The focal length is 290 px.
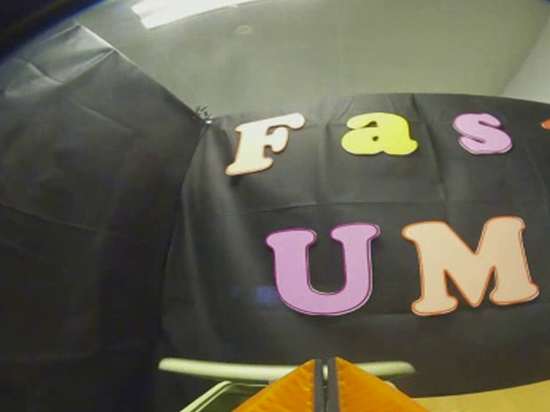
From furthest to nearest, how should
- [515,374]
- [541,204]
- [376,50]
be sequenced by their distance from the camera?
[376,50] > [541,204] > [515,374]

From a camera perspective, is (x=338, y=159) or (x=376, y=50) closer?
(x=338, y=159)

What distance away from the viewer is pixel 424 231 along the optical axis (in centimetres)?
63.5

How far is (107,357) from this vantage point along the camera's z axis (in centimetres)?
53.8

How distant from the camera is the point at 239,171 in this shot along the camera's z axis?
0.957 metres

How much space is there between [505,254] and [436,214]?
0.733ft

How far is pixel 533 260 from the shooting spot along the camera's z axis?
477 mm

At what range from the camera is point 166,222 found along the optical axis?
897mm

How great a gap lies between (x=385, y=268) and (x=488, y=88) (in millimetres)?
2603

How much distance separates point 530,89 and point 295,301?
8.234 feet

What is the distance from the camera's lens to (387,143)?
0.835m

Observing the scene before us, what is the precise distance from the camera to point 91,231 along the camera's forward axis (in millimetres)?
618

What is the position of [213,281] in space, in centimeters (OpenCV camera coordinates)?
(-20.0, 26.1, 84.1)

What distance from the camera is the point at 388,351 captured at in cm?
57.9

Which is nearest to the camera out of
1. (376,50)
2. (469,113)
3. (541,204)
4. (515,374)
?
(515,374)

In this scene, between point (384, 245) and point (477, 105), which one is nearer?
point (384, 245)

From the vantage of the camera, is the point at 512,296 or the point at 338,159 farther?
the point at 338,159

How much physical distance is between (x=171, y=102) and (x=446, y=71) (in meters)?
2.285

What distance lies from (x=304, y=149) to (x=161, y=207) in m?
0.517

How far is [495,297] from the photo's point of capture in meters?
0.495

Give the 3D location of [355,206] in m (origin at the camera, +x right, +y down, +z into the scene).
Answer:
(0.216, -0.003, 0.742)

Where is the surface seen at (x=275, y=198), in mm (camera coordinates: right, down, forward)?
(-1, -25, 846)

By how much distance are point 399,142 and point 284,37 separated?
168.3 centimetres
